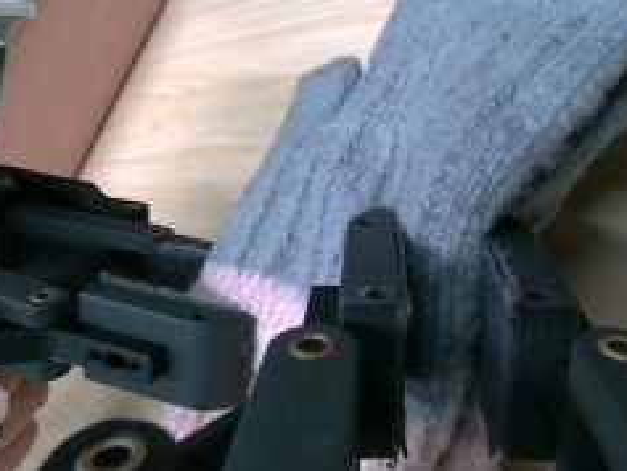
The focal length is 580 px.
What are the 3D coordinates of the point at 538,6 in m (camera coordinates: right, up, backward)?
(0.037, 0.038, -0.091)

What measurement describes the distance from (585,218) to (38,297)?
0.13 m

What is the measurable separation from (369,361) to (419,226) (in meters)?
0.03

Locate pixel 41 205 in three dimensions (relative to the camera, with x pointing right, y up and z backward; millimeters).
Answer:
(-86, 10, -193)

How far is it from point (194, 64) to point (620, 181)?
0.27m

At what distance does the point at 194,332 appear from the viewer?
0.417 ft

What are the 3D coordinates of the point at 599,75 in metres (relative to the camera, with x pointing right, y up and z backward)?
(0.041, 0.023, -0.078)

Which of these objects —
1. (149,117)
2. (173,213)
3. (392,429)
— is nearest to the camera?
(392,429)

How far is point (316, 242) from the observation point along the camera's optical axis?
0.12m

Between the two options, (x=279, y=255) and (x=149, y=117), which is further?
(x=149, y=117)

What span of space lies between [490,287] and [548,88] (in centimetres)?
3.1

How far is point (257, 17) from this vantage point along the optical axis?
0.31 metres

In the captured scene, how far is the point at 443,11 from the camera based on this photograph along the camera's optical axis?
0.385 ft

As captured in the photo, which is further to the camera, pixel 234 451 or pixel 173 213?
pixel 173 213

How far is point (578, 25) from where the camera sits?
8.3cm

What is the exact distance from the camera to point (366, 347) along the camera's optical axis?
71mm

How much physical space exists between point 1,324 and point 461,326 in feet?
0.33

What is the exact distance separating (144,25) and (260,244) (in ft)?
1.12

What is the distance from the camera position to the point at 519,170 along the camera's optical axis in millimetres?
84

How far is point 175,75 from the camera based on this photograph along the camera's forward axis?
358 millimetres

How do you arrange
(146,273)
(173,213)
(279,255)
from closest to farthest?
(279,255) → (146,273) → (173,213)

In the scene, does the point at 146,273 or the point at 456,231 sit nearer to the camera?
the point at 456,231

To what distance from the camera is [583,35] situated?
0.268 feet
